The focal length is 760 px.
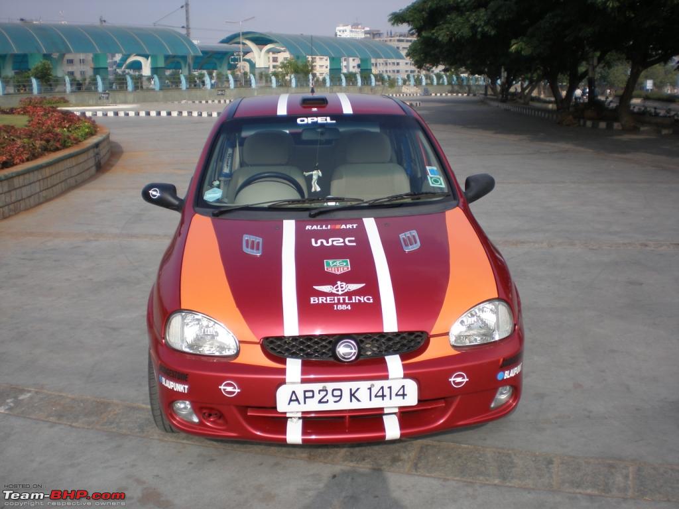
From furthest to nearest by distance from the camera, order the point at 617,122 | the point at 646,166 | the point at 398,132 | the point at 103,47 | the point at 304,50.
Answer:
1. the point at 304,50
2. the point at 103,47
3. the point at 617,122
4. the point at 646,166
5. the point at 398,132

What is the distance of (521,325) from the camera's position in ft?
11.5

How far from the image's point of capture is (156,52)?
6278 cm

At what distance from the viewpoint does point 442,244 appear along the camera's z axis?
3.80 metres

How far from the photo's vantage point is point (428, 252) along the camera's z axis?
372 centimetres

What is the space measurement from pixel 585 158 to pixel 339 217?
12.2m

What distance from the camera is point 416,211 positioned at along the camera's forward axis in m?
4.15

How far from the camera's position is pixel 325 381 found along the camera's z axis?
311 centimetres

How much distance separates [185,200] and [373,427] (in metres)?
1.90

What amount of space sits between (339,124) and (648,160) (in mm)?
11379

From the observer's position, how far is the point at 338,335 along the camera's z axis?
3.20 meters

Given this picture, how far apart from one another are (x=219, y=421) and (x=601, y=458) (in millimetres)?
1733

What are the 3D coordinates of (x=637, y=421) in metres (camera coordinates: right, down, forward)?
(1.51, 0.84, 3.84)

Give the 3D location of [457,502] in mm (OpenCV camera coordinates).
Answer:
(488, 1024, 3131)

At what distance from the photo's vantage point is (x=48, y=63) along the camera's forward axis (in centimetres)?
5091

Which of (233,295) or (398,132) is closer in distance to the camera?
(233,295)

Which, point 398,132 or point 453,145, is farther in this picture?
point 453,145

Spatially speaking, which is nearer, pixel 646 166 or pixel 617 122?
pixel 646 166

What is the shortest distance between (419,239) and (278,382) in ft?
3.77

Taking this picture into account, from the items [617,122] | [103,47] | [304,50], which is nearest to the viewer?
[617,122]

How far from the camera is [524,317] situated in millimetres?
5430

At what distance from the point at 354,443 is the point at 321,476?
0.28 m

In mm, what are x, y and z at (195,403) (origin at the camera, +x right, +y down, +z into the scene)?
(-615, 641, 3254)
